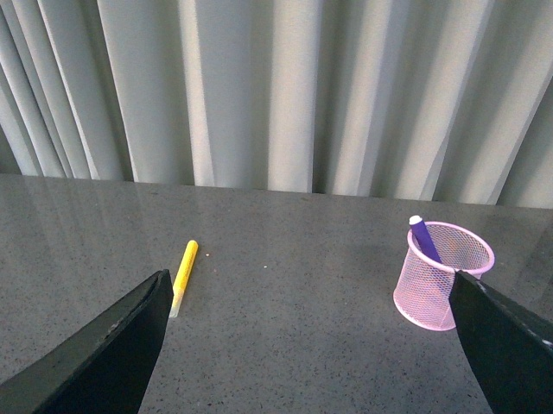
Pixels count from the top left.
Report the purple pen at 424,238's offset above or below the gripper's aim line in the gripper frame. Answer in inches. Down by 5.9 in.
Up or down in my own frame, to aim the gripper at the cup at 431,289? Down.
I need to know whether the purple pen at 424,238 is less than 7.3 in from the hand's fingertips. No.
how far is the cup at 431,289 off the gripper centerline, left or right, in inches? Right by 6.3 in.
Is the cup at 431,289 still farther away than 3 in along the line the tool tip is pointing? Yes.
